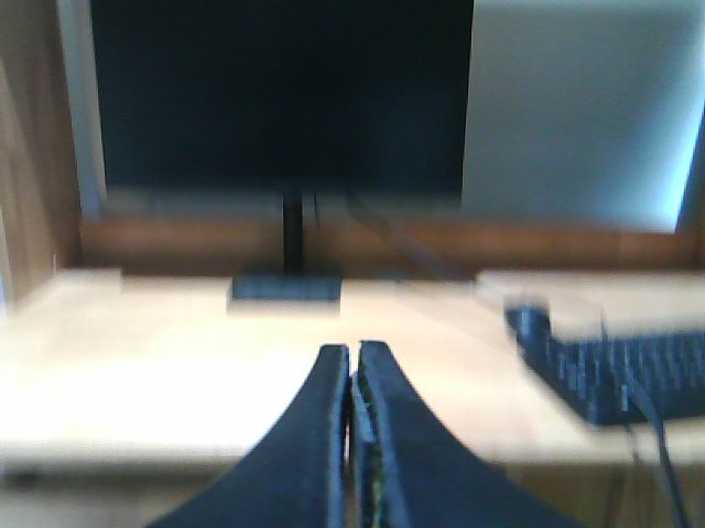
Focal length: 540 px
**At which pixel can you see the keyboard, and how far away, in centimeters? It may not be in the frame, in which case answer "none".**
<611, 369>, 59.6 cm

